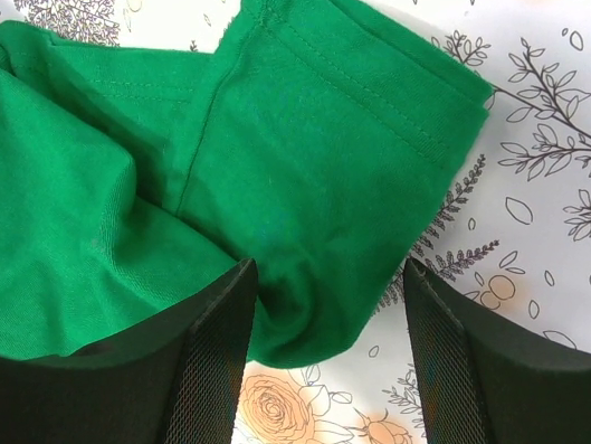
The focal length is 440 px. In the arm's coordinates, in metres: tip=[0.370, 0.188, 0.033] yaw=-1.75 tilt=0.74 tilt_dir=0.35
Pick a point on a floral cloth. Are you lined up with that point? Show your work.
Floral cloth: at (562, 228)
Spot straight below the gripper: (337, 261)
Gap right in the picture ≈ 0.070 m
Gap up in the picture ≈ 0.018 m
Picture right, in the arm's axes = (cos(yaw), sin(yaw)) = (cos(-1.75), sin(-1.75)) = (-0.178, -0.984)
Picture up, in the arm's axes = (-sin(yaw), cos(yaw)) = (0.984, -0.178)
Move = gap right · picture right + gap up · picture up = 0.070 · (-0.178, -0.984) + 0.018 · (0.984, -0.178) = (0.005, -0.072) m
Target = tip + move = (0.370, 0.188) + (0.005, -0.072) = (0.375, 0.116) m
Length of the move = √(0.005² + (-0.072)²) = 0.072 m
Lined up (within 0.02 m)? 0.072 ≥ 0.02, so no
